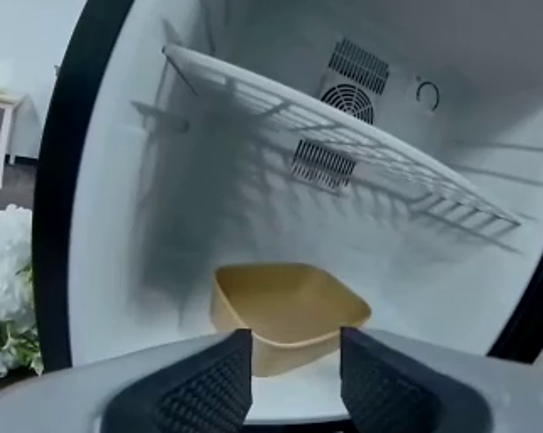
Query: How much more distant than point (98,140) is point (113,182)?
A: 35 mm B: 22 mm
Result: B
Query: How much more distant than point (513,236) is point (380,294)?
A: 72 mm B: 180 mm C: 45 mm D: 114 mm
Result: B
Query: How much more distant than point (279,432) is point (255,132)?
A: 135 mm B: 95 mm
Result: A
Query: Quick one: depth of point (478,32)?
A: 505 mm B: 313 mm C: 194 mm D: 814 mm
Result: C
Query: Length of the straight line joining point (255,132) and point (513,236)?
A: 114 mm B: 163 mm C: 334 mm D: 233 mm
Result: C
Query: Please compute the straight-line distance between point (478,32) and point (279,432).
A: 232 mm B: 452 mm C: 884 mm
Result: B
